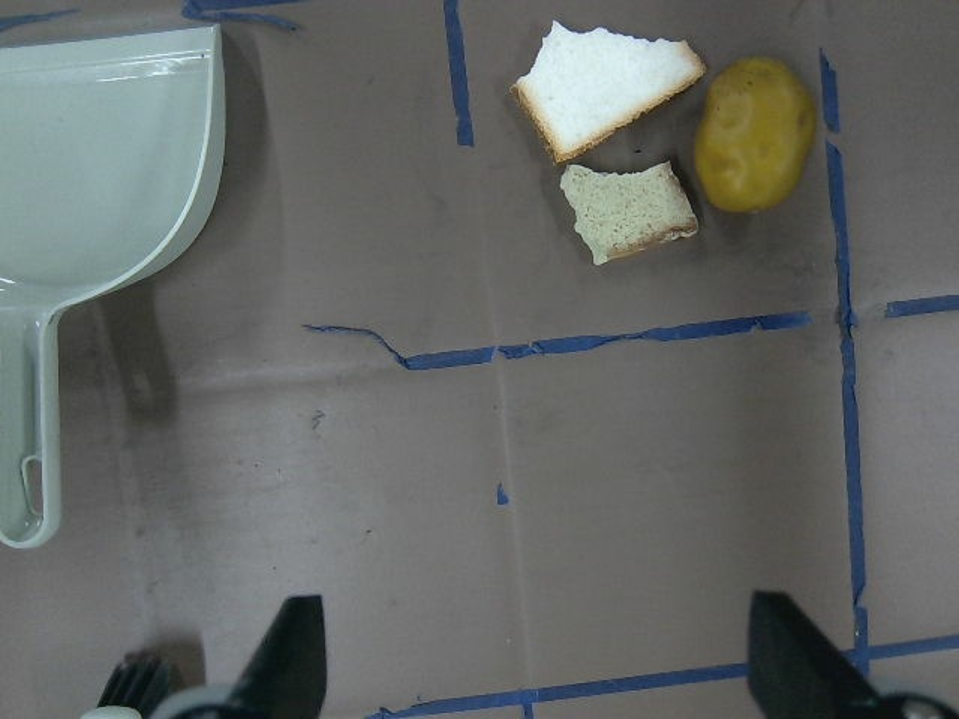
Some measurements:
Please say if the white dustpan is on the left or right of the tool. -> left
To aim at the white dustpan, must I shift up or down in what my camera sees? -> up
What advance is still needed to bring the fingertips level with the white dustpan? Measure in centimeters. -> 29.6
